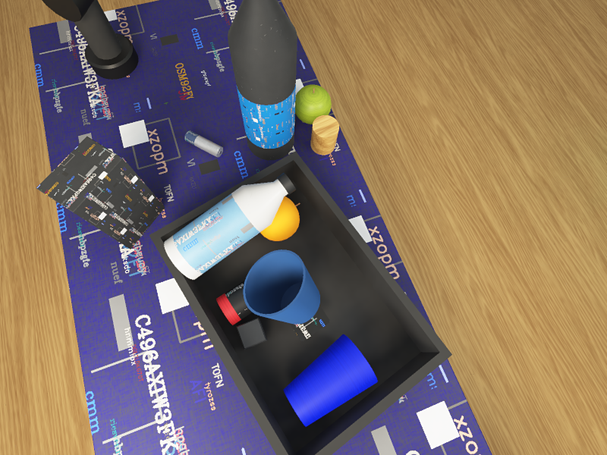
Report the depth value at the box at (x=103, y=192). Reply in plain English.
Somewhere near 0.454 metres.
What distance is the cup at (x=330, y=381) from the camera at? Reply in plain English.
That's 0.459 metres.
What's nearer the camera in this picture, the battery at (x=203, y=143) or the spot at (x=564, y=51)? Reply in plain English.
The battery at (x=203, y=143) is closer to the camera.
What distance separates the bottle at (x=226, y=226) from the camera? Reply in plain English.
Somewhere near 0.468 metres.
